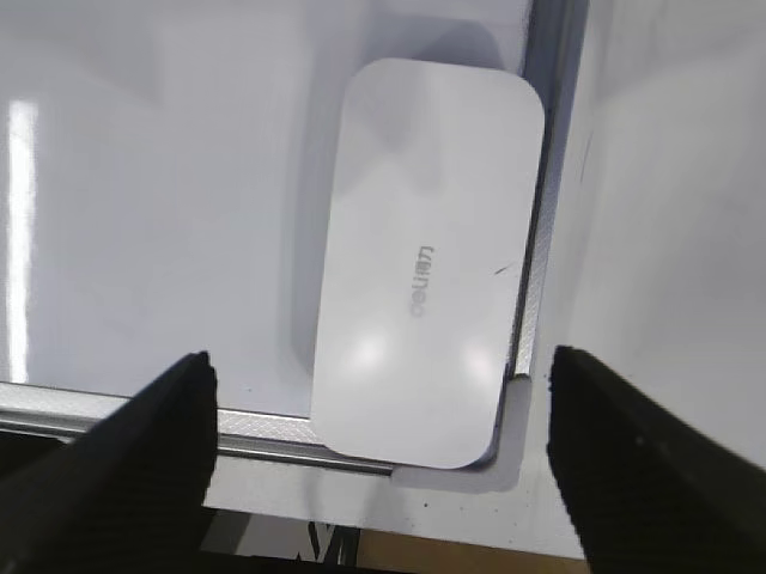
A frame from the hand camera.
would 10 centimeters of forward travel leave the gripper short of the white rounded-rectangle plastic eraser @ column 421, row 264
Reply YES or NO. Answer: NO
Which way is the white rounded-rectangle plastic eraser @ column 421, row 264 from the fingertips, left or right, and how far? Answer: Right by 1.4 centimeters
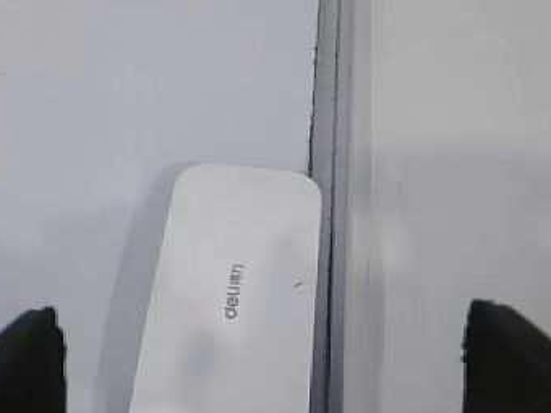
would 6 centimeters of forward travel leave the gripper short of the eraser @ column 227, row 327
Reply YES or NO. Answer: YES
Which way is the eraser @ column 227, row 327 from the fingertips, left or right, and how far? Answer: Left by 1.0 centimeters
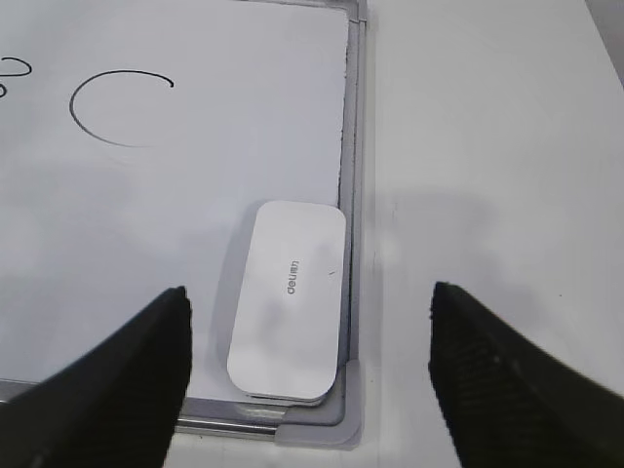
would 23 centimeters of forward travel leave the gripper short of the white eraser
Reply YES or NO. Answer: NO
Which way is the white eraser from the fingertips, left or right, and how far? Answer: Left by 0.9 centimeters
